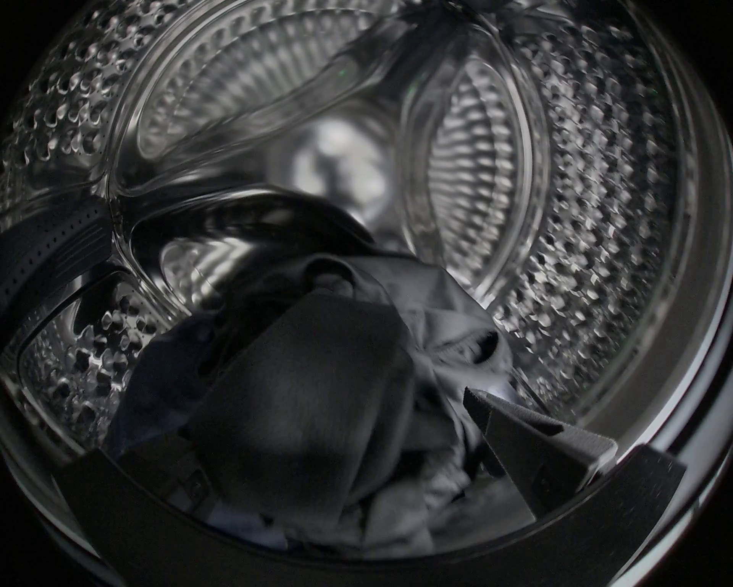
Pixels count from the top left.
viewer distance to the spot at pixel (249, 124): 4.1 inches
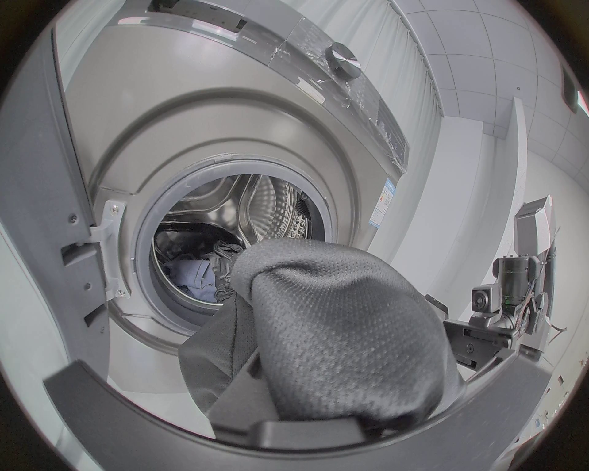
viewer distance to the spot at pixel (379, 141): 9.7 inches
